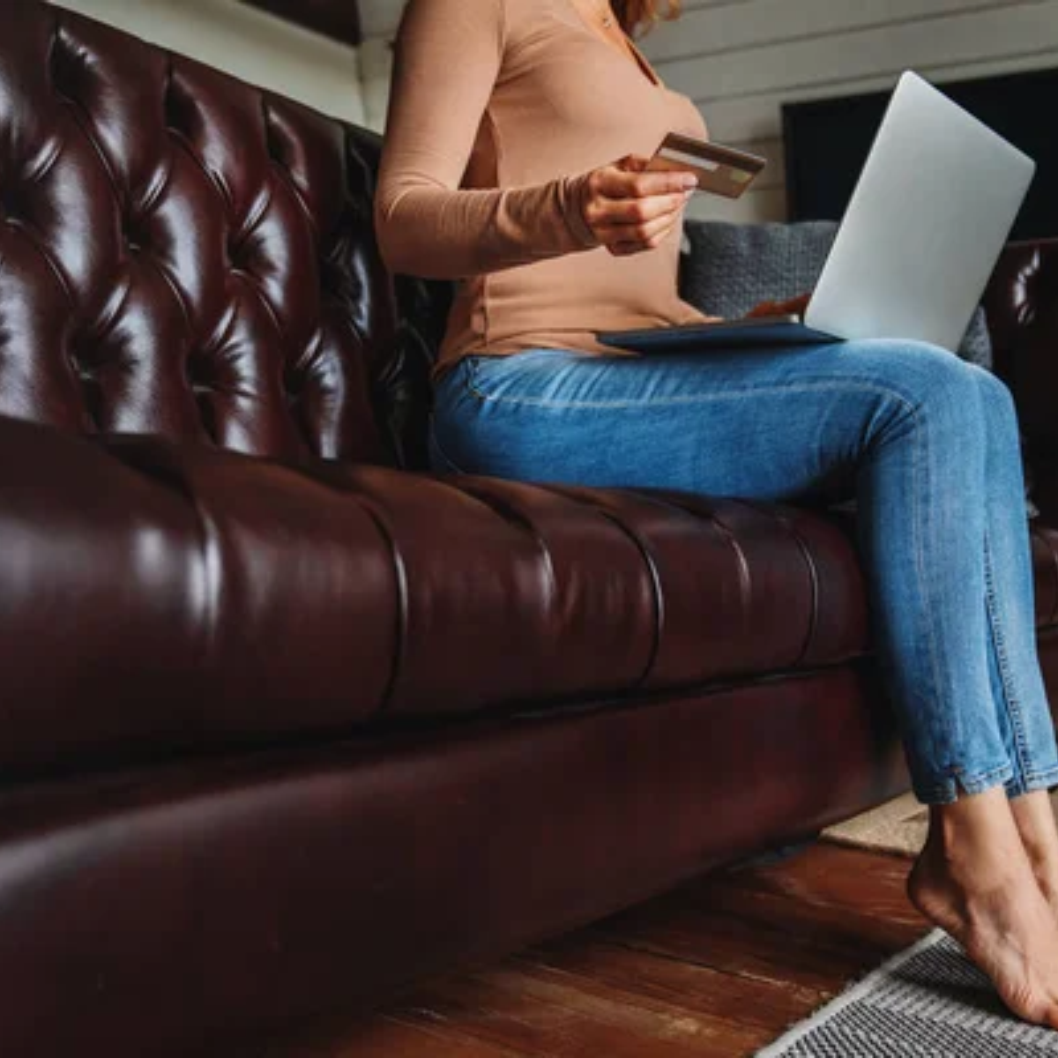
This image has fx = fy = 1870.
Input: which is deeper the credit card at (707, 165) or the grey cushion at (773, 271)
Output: Between the grey cushion at (773, 271) and the credit card at (707, 165), the one that lies farther from the camera is the grey cushion.
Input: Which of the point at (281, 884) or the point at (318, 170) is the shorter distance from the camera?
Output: Between the point at (318, 170) and the point at (281, 884), the nearer to the camera turns out to be the point at (281, 884).
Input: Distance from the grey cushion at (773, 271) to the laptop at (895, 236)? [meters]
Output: The laptop at (895, 236) and the grey cushion at (773, 271) are 0.71m apart.
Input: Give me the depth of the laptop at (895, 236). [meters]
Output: In this image, the depth of the laptop at (895, 236) is roughly 1.59m.
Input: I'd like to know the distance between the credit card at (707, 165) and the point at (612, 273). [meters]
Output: As the crow flies, the credit card at (707, 165) to the point at (612, 273) is 0.35m.
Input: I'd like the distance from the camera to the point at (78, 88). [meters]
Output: The camera sees the point at (78, 88) at a depth of 1.69m.
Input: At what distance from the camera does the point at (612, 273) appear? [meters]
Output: The z-distance from the camera to the point at (612, 273) is 1.78m.
